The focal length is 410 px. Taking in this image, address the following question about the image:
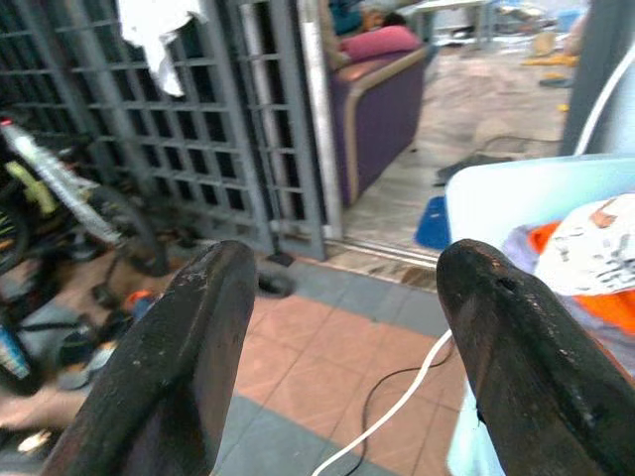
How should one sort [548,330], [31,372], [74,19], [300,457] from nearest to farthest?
[548,330] → [300,457] → [31,372] → [74,19]

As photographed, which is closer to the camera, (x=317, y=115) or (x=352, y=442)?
(x=352, y=442)

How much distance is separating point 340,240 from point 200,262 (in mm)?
1321

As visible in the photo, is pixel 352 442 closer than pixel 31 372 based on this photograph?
Yes

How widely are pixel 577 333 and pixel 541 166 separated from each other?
1.592 ft

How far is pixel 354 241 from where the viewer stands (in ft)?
4.532

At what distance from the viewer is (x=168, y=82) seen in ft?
3.892

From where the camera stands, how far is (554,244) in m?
0.371

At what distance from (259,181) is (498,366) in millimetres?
1210

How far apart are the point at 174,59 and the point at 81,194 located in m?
0.544

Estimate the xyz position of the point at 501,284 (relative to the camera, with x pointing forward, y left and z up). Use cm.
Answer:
(7.6, -3.5, -0.9)

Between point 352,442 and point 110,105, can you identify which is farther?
point 110,105

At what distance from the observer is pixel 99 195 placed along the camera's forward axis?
4.131 ft

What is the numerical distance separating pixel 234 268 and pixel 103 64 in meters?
1.474

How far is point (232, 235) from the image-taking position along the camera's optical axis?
1438 mm

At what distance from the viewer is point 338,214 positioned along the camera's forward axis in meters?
1.363

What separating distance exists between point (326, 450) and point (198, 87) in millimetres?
1029

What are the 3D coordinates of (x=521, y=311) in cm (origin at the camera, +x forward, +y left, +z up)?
(6.9, -3.5, -1.3)

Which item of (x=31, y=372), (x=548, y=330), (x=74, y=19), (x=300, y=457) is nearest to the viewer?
(x=548, y=330)

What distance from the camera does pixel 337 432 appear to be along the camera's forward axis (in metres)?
0.892

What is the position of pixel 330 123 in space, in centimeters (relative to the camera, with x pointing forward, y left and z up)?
(122.0, -3.3, 35.1)

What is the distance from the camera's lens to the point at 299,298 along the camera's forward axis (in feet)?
3.993

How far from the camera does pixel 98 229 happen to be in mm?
1304
